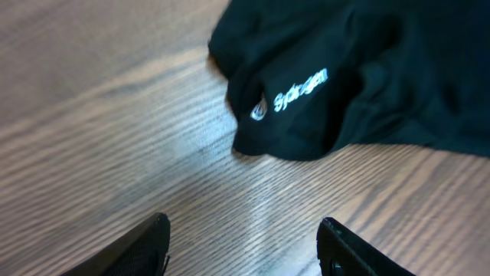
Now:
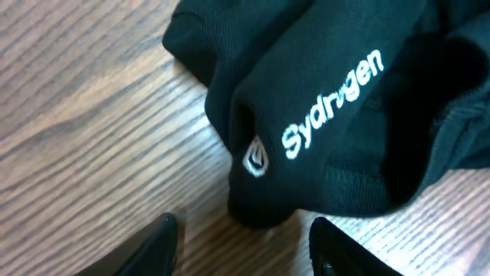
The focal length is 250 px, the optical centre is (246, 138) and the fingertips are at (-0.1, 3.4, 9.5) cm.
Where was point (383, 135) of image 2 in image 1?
[324, 120]
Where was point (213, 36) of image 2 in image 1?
[242, 49]
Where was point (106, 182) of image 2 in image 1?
[154, 126]
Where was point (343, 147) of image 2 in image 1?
[301, 124]
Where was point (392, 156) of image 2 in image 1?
[327, 132]
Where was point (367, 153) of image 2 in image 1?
[314, 129]
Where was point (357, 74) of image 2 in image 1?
[314, 78]
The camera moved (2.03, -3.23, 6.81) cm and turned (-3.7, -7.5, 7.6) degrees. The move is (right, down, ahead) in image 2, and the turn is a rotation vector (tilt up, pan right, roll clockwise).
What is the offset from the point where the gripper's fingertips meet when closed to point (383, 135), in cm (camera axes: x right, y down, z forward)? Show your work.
Same point in image 1: (324, 120)
Lens distortion: small
With the camera's turn undone = (324, 120) rotated by (3.7, 7.5, -7.6) degrees = (358, 89)
Parallax in y = 89 − 135 = -46 px
Pixels from centre = 89 − 138 = -49 px
Depth = (focal length × move down − pixels from centre × move ahead) ÷ parallax = (250 × (-3.23) − (-49) × 6.81) ÷ (-46) = (-807.5 − (-333.69)) ÷ (-46) = -473.81 ÷ (-46) = 10.3 cm
Right of the camera = (x − centre x) × depth ÷ focal length = (383 − 246) × 10.3 ÷ 250 = 5.6 cm
Down from the camera = (y − centre y) × depth ÷ focal length = (135 − 138) × 10.3 ÷ 250 = -0.1 cm
Offset = (right, down, depth) − fingertips = (5.6, -0.1, 10.3) − (-0.1, 3.4, 9.5) = (5.7, -3.5, 0.8) cm
Would closing now pinch that exact spot? no
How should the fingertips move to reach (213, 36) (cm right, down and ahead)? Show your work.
Same point in image 1: (242, 49)
Lens distortion: small
With the camera's turn undone = (242, 49) rotated by (3.7, 7.5, -7.6) degrees = (262, 29)
Parallax in x = 262 − 213 = 49 px
Pixels from centre = 262 − 246 = 16 px
Depth = (focal length × move right − pixels from centre × move ahead) ÷ parallax = (250 × 2.03 − 16 × 6.81) ÷ 49 = (507.5 − 108.96) ÷ 49 = 398.54 ÷ 49 = 8.1 cm
Right of the camera = (x − centre x) × depth ÷ focal length = (213 − 246) × 8.1 ÷ 250 = -1.1 cm
Down from the camera = (y − centre y) × depth ÷ focal length = (36 − 138) × 8.1 ÷ 250 = -3.3 cm
Offset = (right, down, depth) − fingertips = (-1.1, -3.3, 8.1) − (-0.1, 3.4, 9.5) = (-1.0, -6.7, -1.4) cm
Would closing now pinch that exact spot? no
